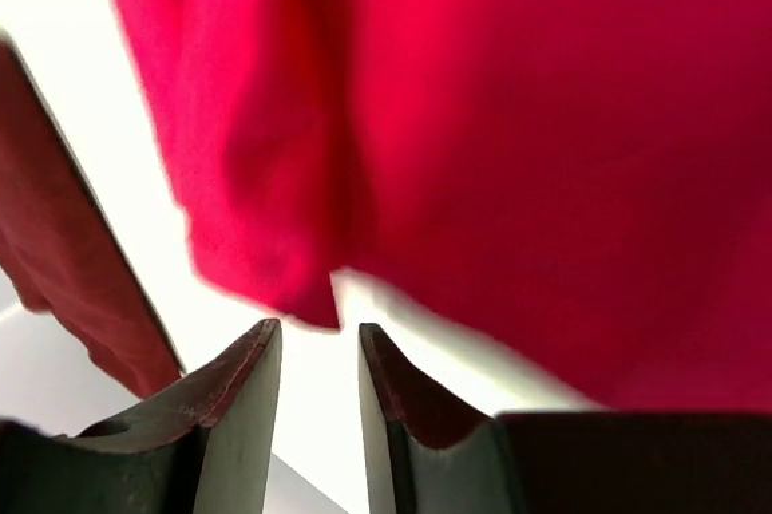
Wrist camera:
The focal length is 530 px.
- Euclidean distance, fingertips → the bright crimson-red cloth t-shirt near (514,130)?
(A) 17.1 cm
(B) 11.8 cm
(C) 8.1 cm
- (C)
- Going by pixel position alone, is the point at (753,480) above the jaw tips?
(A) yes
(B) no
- (B)
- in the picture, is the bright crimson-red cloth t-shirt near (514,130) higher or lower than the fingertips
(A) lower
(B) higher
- (B)
